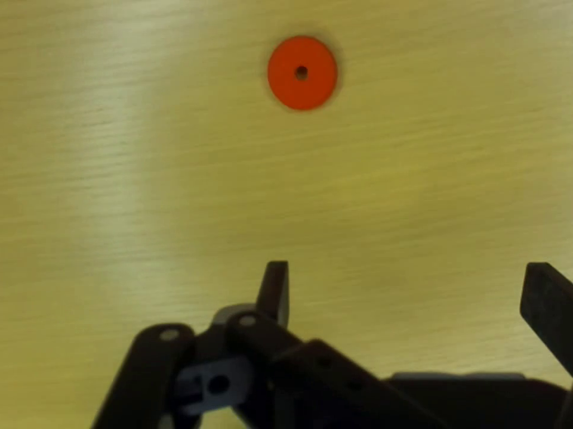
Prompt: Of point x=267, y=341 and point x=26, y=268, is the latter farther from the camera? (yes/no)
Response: yes

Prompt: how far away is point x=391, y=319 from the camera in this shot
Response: 278 mm

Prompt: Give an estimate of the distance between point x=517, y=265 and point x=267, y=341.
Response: 209 mm

